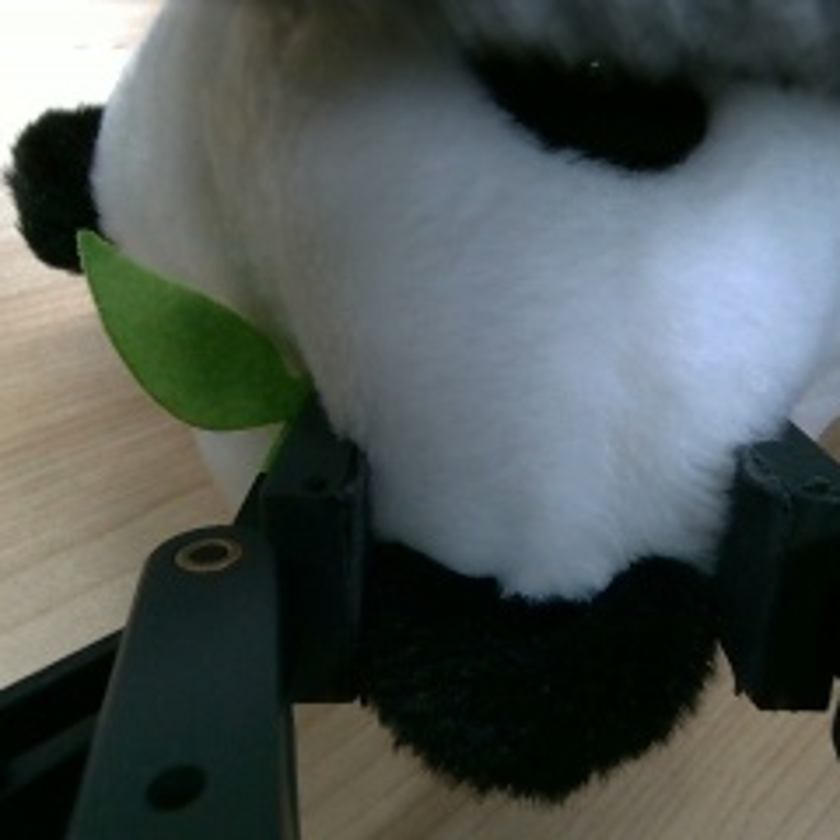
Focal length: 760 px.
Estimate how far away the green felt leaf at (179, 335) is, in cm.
12.6
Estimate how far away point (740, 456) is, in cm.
8.0
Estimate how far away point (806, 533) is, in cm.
7.2
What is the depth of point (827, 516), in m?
0.07
